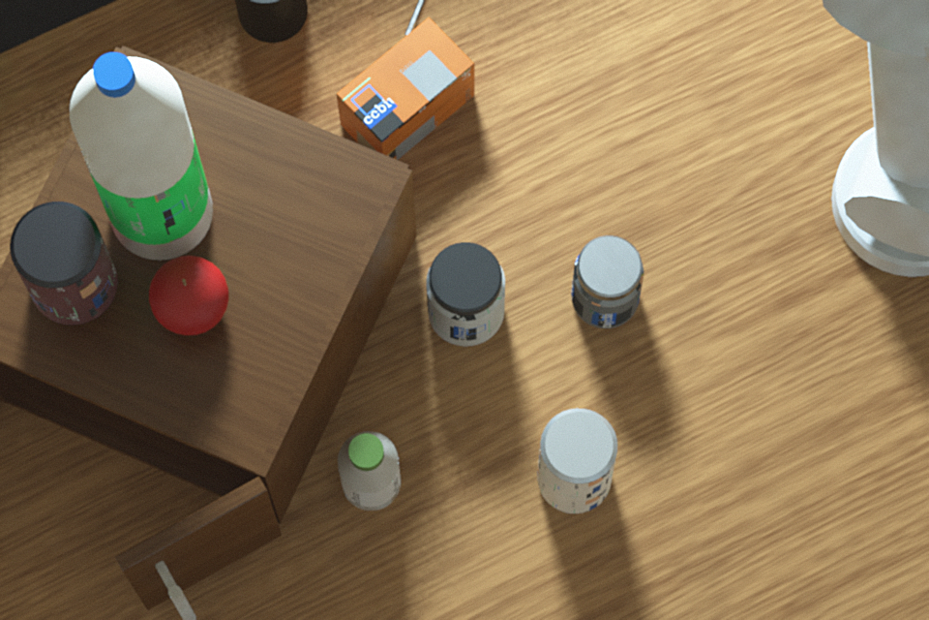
Prompt: Estimate the camera's range to the bottle at (142, 156). (in feet) Return JSON.
Response: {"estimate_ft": 6.6}

Prompt: Estimate the camera's range to pixel (613, 312). (in feet) Return JSON.
Response: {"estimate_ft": 7.7}

Prompt: Estimate the camera's range to the jar at (607, 282). (in feet) Return JSON.
Response: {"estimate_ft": 7.6}

Prompt: Estimate the camera's range to the can at (64, 263). (in feet) Return JSON.
Response: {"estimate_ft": 6.9}

Prompt: Estimate the camera's range to pixel (56, 327). (in feet) Return JSON.
Response: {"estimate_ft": 7.3}

Prompt: Estimate the camera's range to the box at (407, 92). (in feet) Return JSON.
Response: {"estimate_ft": 7.8}

Prompt: Please estimate how far the bottle at (142, 156) lies from the jar at (607, 282). (in feet) Return JSON.
Response: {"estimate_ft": 1.6}

